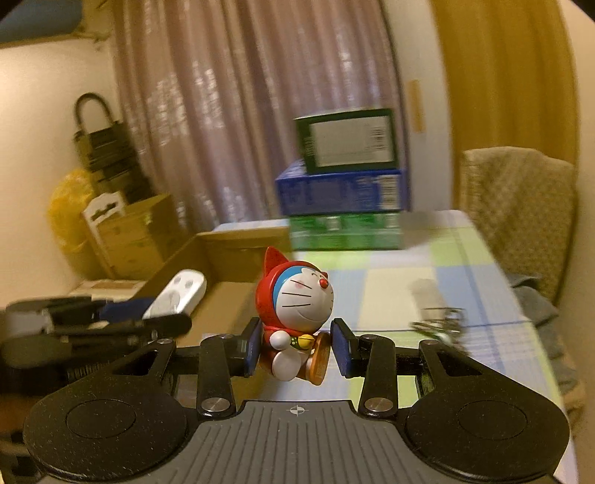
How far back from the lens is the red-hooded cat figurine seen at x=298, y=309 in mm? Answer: about 127 mm
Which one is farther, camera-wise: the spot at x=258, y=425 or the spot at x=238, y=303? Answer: the spot at x=238, y=303
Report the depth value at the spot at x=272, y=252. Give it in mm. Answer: about 144 mm
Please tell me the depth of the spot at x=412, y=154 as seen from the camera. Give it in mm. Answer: about 1267 mm
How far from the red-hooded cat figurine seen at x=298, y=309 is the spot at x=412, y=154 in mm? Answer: about 1397 mm
